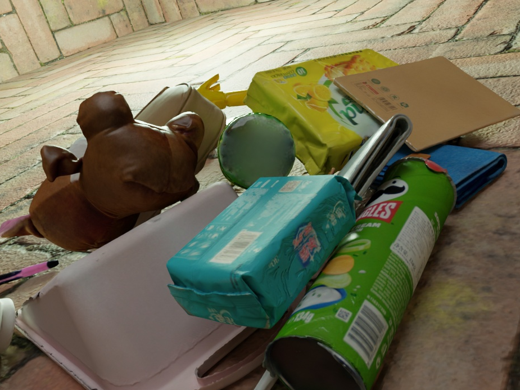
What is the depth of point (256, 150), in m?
0.523
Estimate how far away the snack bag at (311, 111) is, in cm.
65.5
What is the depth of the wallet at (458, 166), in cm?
56.0
